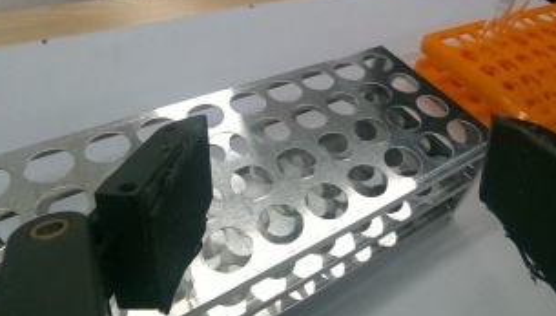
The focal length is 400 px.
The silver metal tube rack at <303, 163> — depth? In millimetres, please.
185
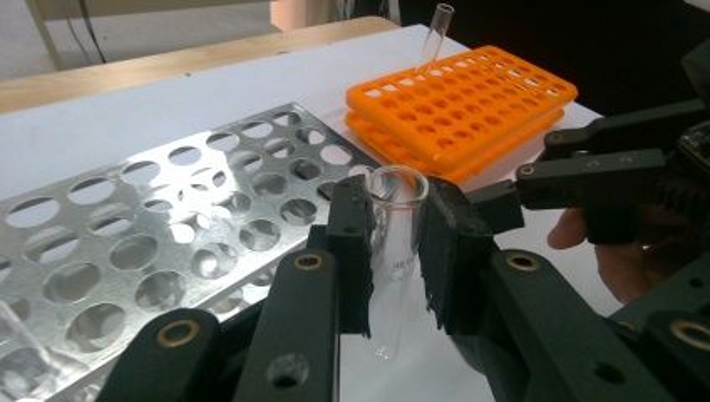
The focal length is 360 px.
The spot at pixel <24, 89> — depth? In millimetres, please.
375
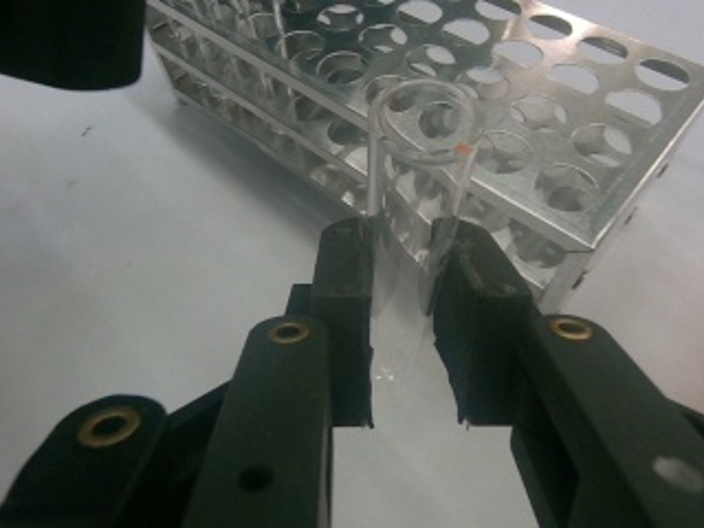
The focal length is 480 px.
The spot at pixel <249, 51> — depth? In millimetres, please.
193
